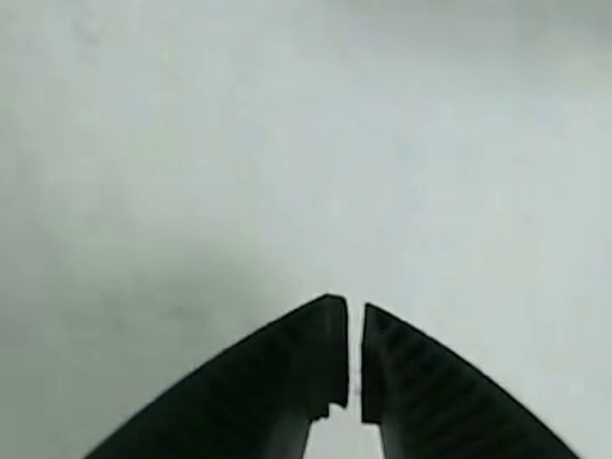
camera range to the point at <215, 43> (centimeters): 17.9
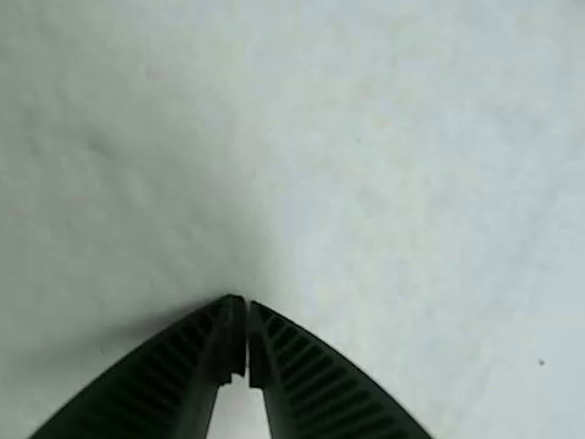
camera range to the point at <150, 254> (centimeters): 11.5
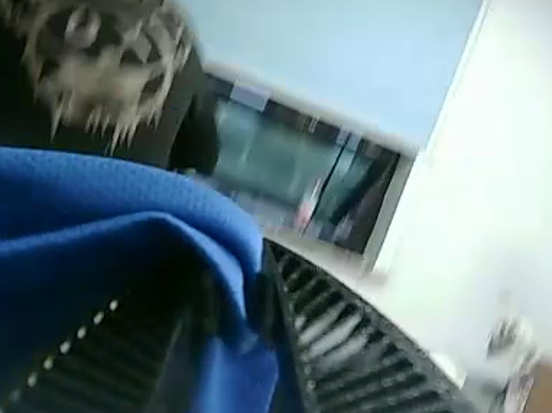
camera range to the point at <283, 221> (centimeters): 228.2
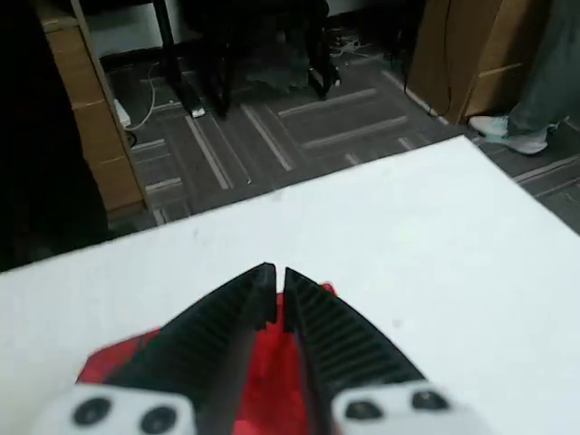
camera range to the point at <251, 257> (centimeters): 32.9
